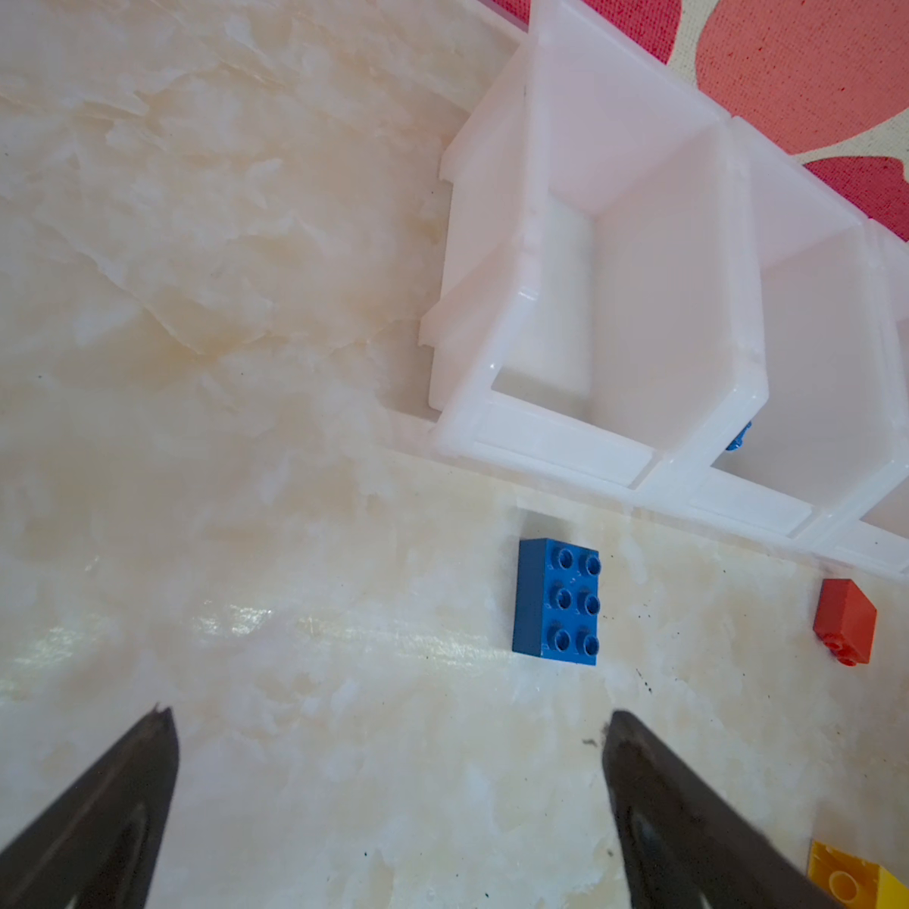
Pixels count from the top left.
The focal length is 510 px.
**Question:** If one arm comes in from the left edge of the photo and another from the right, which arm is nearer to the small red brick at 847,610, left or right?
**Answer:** right

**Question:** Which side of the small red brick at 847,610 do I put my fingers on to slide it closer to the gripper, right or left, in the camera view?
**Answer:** right

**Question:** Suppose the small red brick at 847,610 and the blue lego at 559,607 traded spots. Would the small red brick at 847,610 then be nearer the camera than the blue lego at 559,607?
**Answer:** yes

